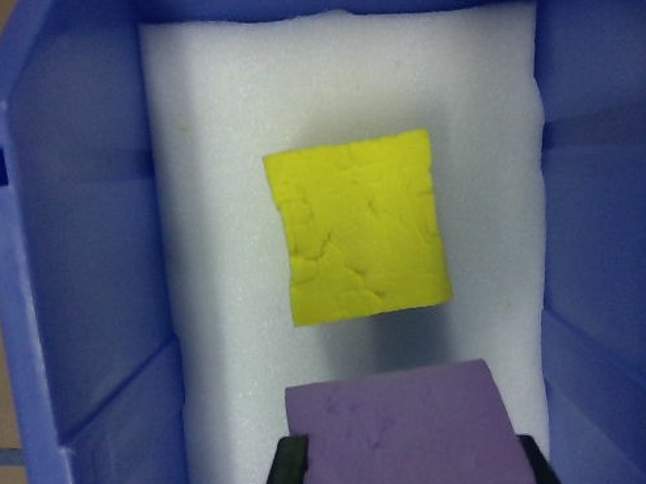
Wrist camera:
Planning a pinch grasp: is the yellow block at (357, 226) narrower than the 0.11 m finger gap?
yep

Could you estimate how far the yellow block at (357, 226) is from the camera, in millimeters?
212 mm

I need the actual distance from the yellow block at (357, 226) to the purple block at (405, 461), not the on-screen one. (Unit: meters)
0.092 m

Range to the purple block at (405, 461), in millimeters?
140 mm

